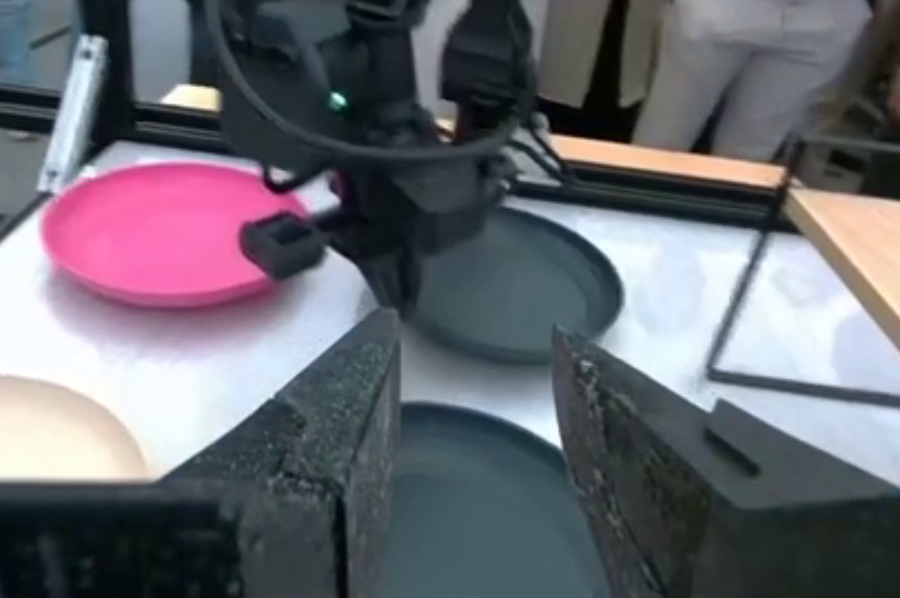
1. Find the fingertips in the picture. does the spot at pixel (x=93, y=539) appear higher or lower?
lower
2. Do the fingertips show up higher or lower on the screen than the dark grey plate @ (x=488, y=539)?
higher
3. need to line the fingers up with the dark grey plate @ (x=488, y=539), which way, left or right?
right
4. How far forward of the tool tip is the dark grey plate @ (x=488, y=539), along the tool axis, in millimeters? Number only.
179
